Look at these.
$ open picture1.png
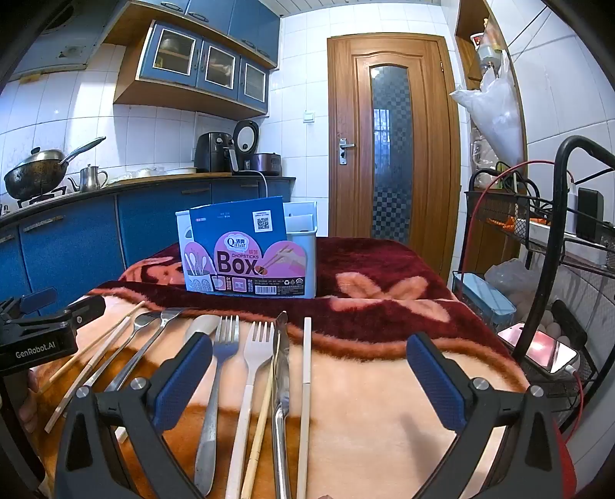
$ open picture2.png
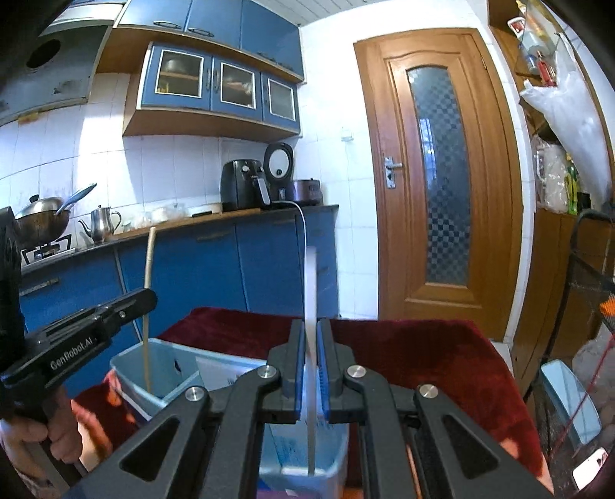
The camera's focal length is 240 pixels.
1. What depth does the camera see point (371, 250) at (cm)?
around 141.3 cm
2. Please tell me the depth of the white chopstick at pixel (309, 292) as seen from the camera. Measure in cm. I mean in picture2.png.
around 12.8 cm
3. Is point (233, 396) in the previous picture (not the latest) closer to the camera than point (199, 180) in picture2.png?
yes
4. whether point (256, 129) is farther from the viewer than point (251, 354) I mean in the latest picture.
yes
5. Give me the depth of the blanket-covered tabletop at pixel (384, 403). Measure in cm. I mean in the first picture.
around 13.3 cm
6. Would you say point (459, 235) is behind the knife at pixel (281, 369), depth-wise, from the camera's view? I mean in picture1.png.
yes
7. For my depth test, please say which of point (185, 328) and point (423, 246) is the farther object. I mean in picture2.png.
point (423, 246)
